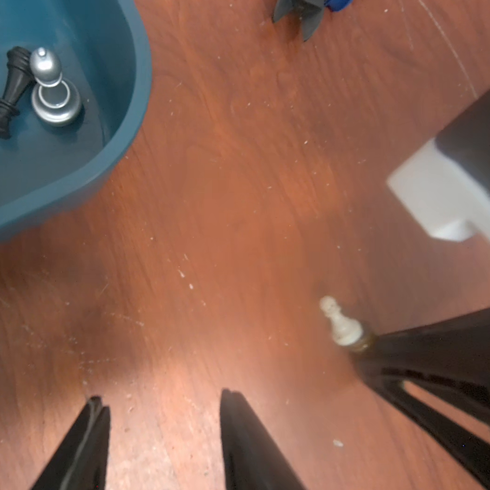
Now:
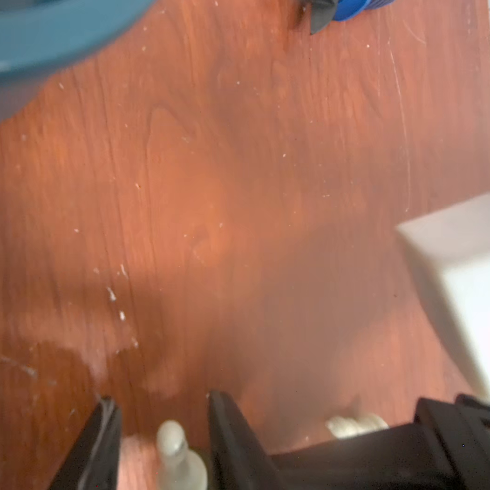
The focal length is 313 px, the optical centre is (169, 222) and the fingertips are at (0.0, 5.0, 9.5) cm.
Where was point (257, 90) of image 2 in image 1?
[268, 102]
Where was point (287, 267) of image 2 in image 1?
[328, 230]
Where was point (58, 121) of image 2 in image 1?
[129, 178]
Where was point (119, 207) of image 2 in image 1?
[176, 218]
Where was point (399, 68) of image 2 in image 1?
[438, 9]
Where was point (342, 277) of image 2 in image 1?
[399, 229]
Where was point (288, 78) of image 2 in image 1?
[295, 80]
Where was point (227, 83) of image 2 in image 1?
[240, 108]
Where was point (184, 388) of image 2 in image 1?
[246, 327]
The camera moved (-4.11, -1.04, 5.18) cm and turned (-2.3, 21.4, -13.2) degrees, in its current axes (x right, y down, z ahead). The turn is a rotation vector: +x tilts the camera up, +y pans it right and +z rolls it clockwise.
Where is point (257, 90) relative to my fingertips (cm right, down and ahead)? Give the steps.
In image 1: (268, 102)
Lens distortion: small
Corrected for the turn = (268, 102) rotated by (2.3, -21.4, 13.2) degrees = (174, 107)
Disparity in x = 174 - 257 = -83 px
Pixels from centre = 174 - 169 = 5 px
Depth = (focal length * move right - pixels from centre * move ahead) / disparity = (313 * (-4.11) - 5 * 5.18) / (-83) = (-1286.43 - 25.9) / (-83) = -1312.33 / (-83) = 15.8 cm
Right of the camera: about 4.5 cm
Down from the camera: about -6.3 cm
Offset = (right, down, depth) - fingertips = (4.5, -6.3, 15.8) - (0.0, 5.0, 9.5) = (4.5, -11.3, 6.3) cm
Between the fingers? no
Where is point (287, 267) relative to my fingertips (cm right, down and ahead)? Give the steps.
In image 1: (328, 230)
Lens distortion: small
Corrected for the turn = (328, 230) rotated by (2.3, -21.4, 13.2) degrees = (196, 237)
Disparity in x = 196 - 287 = -91 px
Pixels from centre = 196 - 169 = 27 px
Depth = (focal length * move right - pixels from centre * move ahead) / disparity = (313 * (-4.11) - 27 * 5.18) / (-91) = (-1286.43 - 139.86) / (-91) = -1426.29 / (-91) = 15.7 cm
Right of the camera: about 5.9 cm
Down from the camera: about 2.1 cm
Offset = (right, down, depth) - fingertips = (5.9, 2.1, 15.7) - (0.0, 5.0, 9.5) = (5.9, -2.9, 6.2) cm
Between the fingers? no
